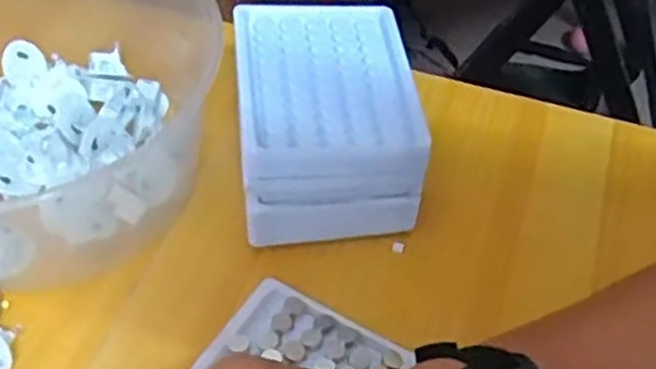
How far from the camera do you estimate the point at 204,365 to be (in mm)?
400

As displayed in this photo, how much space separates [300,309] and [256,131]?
0.10 metres

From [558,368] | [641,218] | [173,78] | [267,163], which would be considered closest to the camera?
[558,368]

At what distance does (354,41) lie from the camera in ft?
1.57

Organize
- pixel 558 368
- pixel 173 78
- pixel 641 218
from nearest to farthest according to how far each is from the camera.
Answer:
1. pixel 558 368
2. pixel 641 218
3. pixel 173 78

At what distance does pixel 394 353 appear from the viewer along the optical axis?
1.330 ft

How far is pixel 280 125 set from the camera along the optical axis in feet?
1.37

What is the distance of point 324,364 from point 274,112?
0.14 m

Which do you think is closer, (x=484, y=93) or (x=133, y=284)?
(x=133, y=284)

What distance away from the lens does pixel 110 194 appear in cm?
45.1

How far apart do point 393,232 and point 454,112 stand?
114 mm

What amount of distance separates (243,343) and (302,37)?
0.607 feet

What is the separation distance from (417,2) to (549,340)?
116.0 cm

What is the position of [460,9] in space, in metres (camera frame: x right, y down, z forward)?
(0.249, -0.328, 1.470)

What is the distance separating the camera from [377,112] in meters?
0.43

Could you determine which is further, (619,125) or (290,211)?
(619,125)

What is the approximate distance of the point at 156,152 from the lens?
1.540 feet

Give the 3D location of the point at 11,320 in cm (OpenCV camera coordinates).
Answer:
(-16.8, 7.3, 42.6)

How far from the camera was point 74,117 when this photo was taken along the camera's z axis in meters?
0.50

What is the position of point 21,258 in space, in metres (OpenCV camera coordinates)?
(-0.163, 0.040, 0.429)

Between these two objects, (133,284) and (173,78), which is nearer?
(133,284)

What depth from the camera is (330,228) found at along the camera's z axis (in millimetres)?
448

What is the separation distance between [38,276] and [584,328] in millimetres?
290
